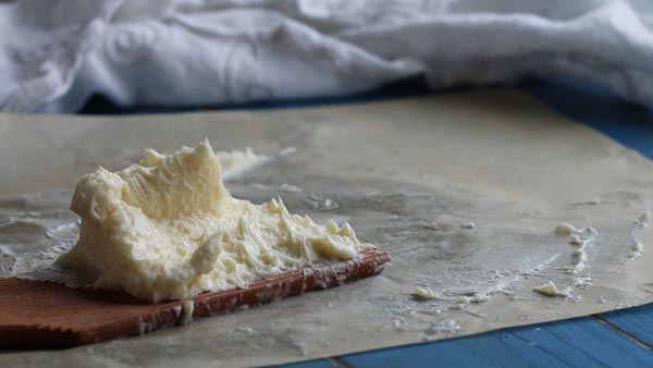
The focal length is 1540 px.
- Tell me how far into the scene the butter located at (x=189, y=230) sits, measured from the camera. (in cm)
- Maybe 53.9 cm.
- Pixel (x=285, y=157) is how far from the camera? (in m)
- Maybe 0.703 m.
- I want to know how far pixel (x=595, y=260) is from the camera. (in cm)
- 57.1 cm, roughly.
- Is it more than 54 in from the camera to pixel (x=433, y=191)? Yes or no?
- no
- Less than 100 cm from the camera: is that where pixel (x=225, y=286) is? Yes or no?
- yes
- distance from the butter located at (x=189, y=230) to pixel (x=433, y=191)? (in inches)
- My estimate is 5.9 in.
